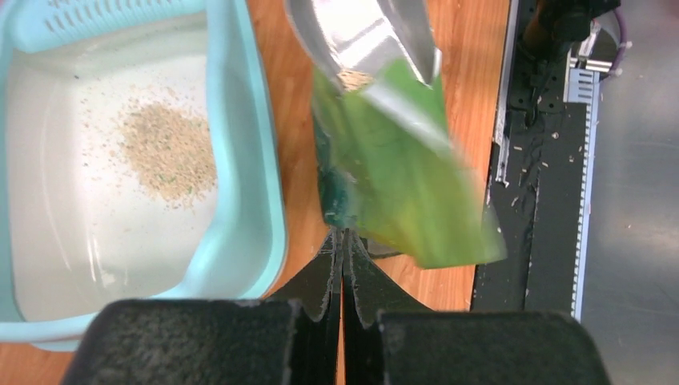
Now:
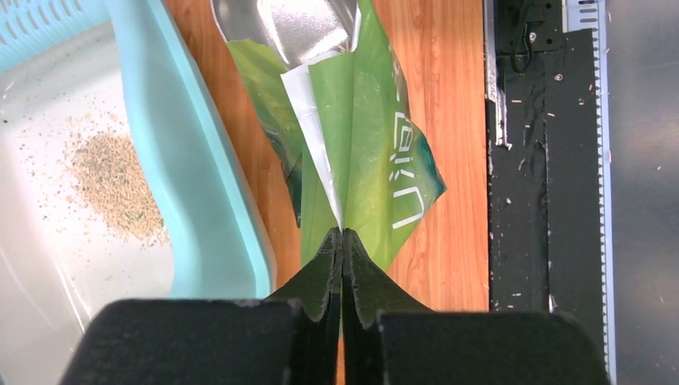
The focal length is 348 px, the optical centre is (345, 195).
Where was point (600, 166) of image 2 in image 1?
[580, 215]
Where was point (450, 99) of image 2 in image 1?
[463, 135]
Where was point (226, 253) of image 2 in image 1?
[256, 211]
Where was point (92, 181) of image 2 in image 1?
[137, 142]
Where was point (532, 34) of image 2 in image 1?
[539, 98]
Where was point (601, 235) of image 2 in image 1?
[575, 275]
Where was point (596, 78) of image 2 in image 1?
[586, 142]
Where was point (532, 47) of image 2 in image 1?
[537, 108]
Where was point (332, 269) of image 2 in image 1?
on the gripper
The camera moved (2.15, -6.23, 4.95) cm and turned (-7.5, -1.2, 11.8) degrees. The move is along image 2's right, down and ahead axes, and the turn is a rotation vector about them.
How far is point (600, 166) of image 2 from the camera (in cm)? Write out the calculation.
Match in image 1: (580, 215)
Lens distortion: small
Without the rotation = (580, 215) rotated by (7.5, 1.2, -11.8) degrees = (588, 119)
Disparity in y = 119 - 166 = -47 px
Pixels from centre = 119 - 195 = -76 px
Depth = (focal length * move down - pixels from centre * move ahead) / disparity = (348 * (-6.23) - (-76) * 4.95) / (-47) = (-2168.04 - (-376.2)) / (-47) = -1791.84 / (-47) = 38.1 cm
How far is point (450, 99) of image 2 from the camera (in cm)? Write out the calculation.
Match in image 1: (463, 135)
Lens distortion: small
Without the rotation = (463, 135) rotated by (7.5, 1.2, -11.8) degrees = (455, 61)
Disparity in y = 61 - 99 = -38 px
Pixels from centre = 61 - 195 = -134 px
Depth = (focal length * move down - pixels from centre * move ahead) / disparity = (348 * (-6.23) - (-134) * 4.95) / (-38) = (-2168.04 - (-663.3)) / (-38) = -1504.74 / (-38) = 39.6 cm
